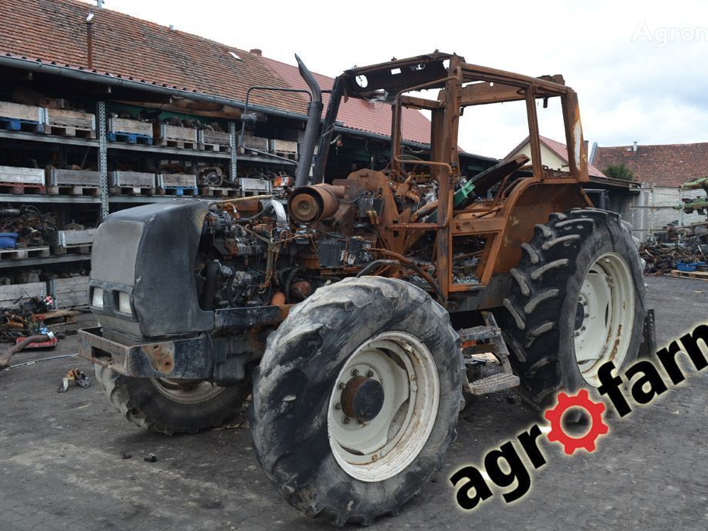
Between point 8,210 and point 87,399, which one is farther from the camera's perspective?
point 8,210

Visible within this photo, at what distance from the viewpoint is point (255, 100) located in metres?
15.0

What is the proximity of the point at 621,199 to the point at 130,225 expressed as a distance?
28.5 m

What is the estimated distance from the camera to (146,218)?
3.79 metres

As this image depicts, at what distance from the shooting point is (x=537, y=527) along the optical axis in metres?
3.47

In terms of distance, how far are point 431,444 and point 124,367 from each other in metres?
1.78

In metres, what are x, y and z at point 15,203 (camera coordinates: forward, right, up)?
(10.84, -5.52, 1.01)

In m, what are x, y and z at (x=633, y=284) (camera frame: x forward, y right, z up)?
(5.55, 2.43, -0.17)

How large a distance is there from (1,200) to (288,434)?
28.6 ft

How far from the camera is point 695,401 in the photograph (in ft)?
18.8

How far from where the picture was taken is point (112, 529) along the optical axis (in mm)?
3533

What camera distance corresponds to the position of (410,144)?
18.8 feet

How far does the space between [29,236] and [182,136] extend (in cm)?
338

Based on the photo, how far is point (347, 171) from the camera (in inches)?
228

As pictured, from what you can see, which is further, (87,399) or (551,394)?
(87,399)

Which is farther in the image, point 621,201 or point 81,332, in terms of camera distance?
point 621,201

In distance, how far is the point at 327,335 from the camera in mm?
3277

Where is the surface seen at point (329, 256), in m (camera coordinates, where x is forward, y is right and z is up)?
(4.40, -0.16, 0.06)

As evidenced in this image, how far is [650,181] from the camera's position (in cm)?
3766

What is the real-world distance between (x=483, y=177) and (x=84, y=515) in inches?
150

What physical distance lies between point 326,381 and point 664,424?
10.7 feet

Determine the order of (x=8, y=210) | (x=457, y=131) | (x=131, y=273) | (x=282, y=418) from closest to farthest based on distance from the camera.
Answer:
(x=282, y=418)
(x=131, y=273)
(x=457, y=131)
(x=8, y=210)

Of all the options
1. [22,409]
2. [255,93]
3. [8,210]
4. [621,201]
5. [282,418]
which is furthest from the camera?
[621,201]
